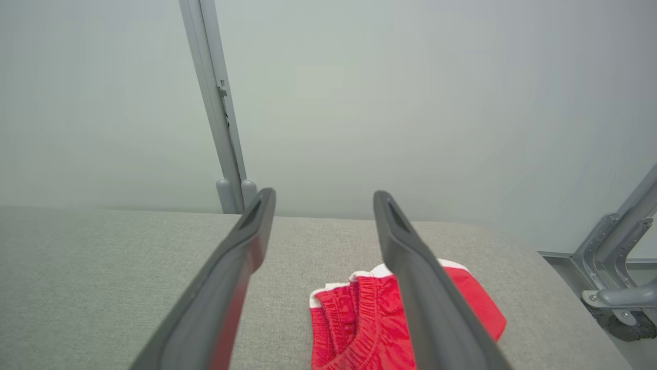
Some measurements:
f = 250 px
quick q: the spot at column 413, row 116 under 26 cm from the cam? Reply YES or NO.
NO
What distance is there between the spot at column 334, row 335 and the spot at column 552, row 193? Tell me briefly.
Approximately 72.4 cm.
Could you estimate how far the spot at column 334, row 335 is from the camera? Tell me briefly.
About 21.1 cm.
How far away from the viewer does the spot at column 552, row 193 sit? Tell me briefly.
63.3 cm.
